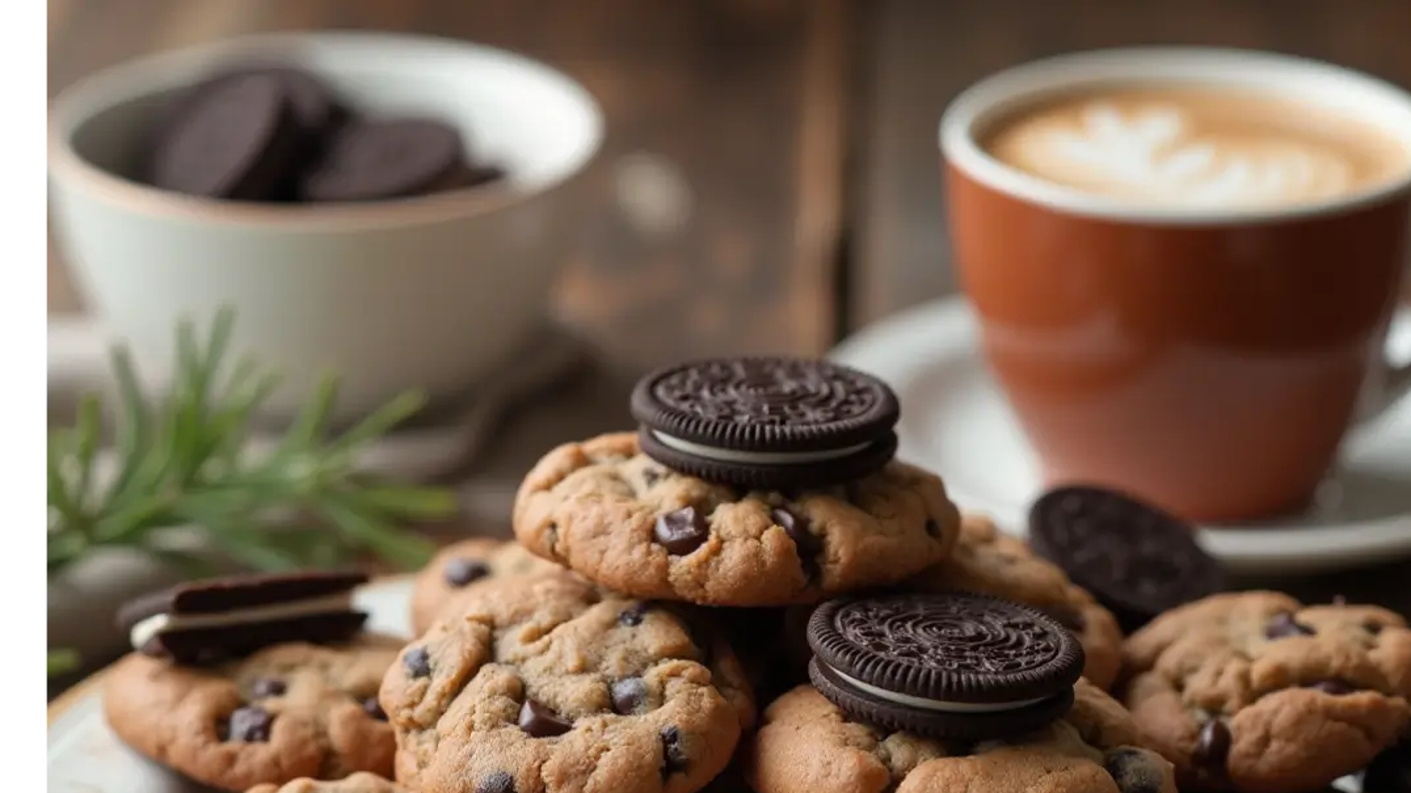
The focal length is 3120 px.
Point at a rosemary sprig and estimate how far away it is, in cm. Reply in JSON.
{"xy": [220, 475], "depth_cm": 64.6}
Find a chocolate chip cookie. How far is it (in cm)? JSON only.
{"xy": [727, 528], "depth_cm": 49.8}
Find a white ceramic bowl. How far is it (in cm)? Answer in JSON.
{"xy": [331, 257], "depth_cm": 68.4}
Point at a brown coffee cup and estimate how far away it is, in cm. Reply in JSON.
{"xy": [1212, 274], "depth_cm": 64.7}
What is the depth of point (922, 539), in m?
0.51
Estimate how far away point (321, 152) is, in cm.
73.5
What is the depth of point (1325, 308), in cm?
65.3
